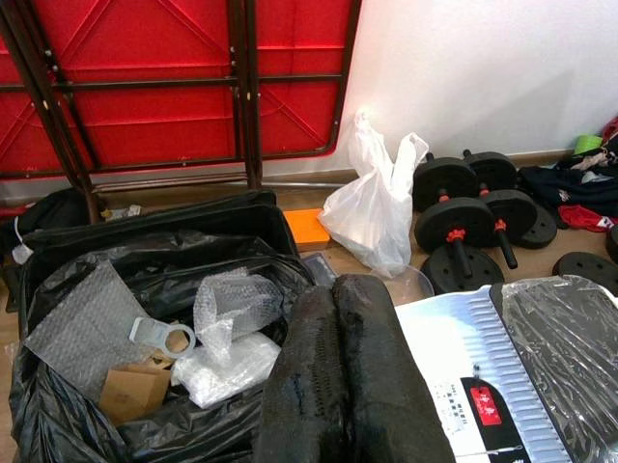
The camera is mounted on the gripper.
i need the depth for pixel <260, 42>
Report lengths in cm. The camera is 79.8 centimetres from pixel <260, 42>.
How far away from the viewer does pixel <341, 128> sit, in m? I'd estimate 1.082 metres.
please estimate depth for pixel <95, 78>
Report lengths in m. 0.768 metres.
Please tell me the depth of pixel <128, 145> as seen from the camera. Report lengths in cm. Close to 89.5 centimetres.
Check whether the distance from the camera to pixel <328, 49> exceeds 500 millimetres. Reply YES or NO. YES
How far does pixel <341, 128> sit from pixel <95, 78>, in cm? Around 59.7 centimetres, point to point.
